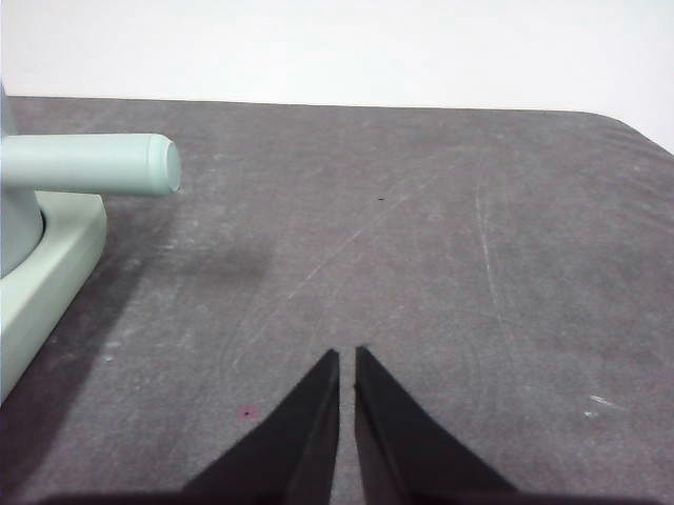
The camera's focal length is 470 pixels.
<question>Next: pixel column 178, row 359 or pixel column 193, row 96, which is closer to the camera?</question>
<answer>pixel column 178, row 359</answer>
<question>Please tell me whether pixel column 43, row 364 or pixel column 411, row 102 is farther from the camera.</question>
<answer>pixel column 411, row 102</answer>
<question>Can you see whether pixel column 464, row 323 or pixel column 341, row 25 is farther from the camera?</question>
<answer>pixel column 341, row 25</answer>
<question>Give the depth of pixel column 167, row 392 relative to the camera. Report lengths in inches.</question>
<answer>roughly 10.2 in</answer>
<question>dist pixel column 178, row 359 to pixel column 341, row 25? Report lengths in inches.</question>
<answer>roughly 20.9 in</answer>
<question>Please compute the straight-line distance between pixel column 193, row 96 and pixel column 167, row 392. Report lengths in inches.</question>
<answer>roughly 21.1 in</answer>
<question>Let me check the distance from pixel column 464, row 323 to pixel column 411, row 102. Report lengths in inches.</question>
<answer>roughly 18.4 in</answer>
